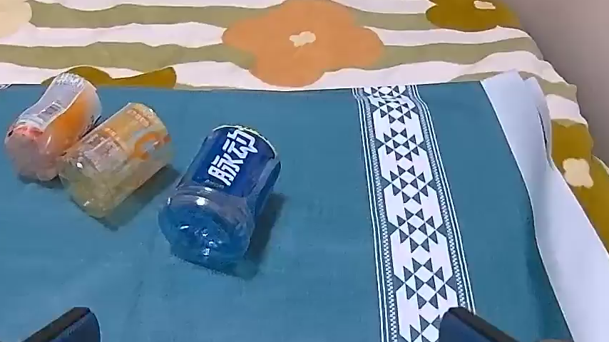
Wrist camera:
Suppose the blue cup near (220,195) was accidentally set down in the yellow cup near (119,163)'s spot. To return it, should it go left or right in this view?

right

If the photo were flipped horizontally, which side would the yellow cup near (119,163) be on, right or left?

right

